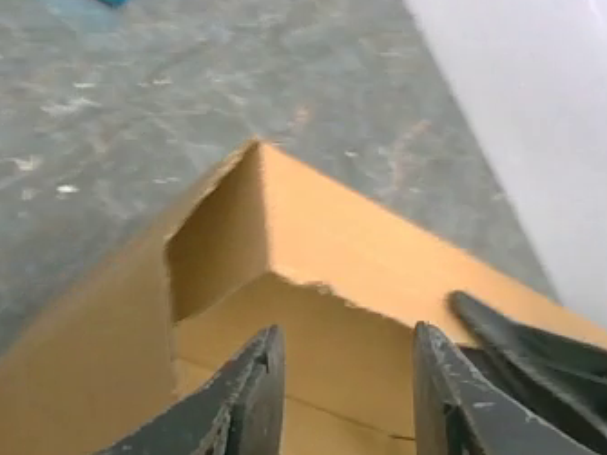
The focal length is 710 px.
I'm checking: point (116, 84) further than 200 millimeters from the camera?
Yep
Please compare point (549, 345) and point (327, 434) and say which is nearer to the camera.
Point (549, 345)
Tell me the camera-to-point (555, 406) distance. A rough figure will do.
258 millimeters
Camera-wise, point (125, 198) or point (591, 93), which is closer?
Point (125, 198)
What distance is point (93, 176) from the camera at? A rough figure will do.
429 millimeters
